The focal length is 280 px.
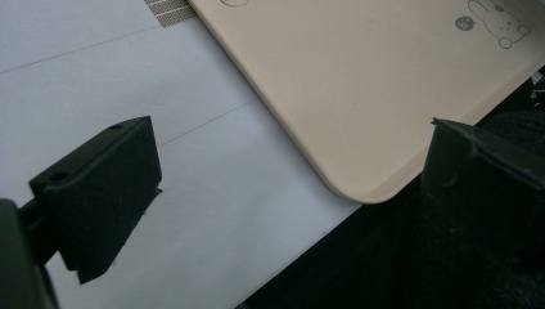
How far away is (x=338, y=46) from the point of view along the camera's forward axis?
24.8 cm

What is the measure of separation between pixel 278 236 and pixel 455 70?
24.3 cm

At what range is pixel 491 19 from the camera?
320 millimetres

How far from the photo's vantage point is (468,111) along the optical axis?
0.254 m

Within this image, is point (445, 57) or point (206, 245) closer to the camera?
point (206, 245)

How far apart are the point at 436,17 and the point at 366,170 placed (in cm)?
21.4

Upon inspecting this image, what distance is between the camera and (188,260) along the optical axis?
156mm

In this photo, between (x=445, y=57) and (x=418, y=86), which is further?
(x=445, y=57)

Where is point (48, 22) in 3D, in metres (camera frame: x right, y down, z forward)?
(-0.159, -0.093, 0.196)

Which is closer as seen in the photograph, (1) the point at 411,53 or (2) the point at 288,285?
(2) the point at 288,285

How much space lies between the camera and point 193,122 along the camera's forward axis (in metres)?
0.191

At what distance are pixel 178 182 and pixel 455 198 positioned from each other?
0.145 meters

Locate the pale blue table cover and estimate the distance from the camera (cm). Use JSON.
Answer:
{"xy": [193, 193], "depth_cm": 17.2}

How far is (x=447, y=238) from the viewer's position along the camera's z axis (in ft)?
0.653

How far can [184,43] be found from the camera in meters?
0.216

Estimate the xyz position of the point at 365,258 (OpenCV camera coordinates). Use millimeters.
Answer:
(62, 69, 185)

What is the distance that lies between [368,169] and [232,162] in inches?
3.92

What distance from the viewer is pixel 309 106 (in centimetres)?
21.6
